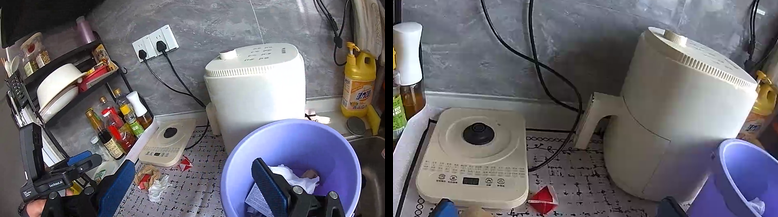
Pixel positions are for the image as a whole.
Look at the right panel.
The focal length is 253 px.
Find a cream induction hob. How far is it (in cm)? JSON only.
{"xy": [474, 158], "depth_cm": 38.6}
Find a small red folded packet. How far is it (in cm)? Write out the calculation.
Position in the image: (542, 198)
Endpoints: (536, 191), (552, 210)
Size in the image = √((552 − 536)² + (210 − 191)²) = 25 px
Actual size ≈ 3.8 cm
Depth = focal length × actual size ÷ size in the image = 253 × 3.8 ÷ 25 = 38.5 cm
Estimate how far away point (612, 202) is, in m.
0.400
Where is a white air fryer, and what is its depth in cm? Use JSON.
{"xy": [676, 121], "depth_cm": 31.8}
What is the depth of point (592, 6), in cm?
41.7
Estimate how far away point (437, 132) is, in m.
0.416
